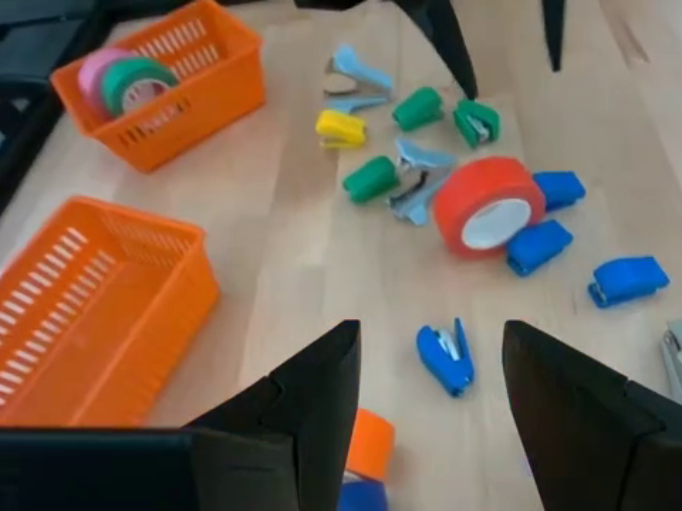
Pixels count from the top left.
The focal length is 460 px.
Q: which direction should the robot hand go, and how much, to face the green tape roll at pixel (138, 78) straight on
[a] left: 21.2cm; down: 6.7cm
[b] right: 21.2cm; up: 6.7cm
[c] left: 21.2cm; up: 6.7cm
[d] right: 21.2cm; down: 6.7cm
A: [c] left: 21.2cm; up: 6.7cm
Q: which direction should the robot hand go, and how much, to face the orange basket at pixel (60, 352) straight on
[a] right: 22.5cm; up: 10.3cm
[b] left: 22.5cm; up: 10.3cm
[c] left: 22.5cm; down: 10.3cm
[d] right: 22.5cm; down: 10.3cm
A: [c] left: 22.5cm; down: 10.3cm
Q: How far should I advance the hand so its fingertips are level with the green tape roll at pixel (138, 78)?
[a] 29.7cm
[b] 18.2cm
A: [a] 29.7cm
Q: Along the gripper's pointing direction, how far is the fingertip plane from the orange basket at pixel (60, 352)?
[a] 3.9cm
[b] 7.9cm
[c] 16.2cm
A: [c] 16.2cm
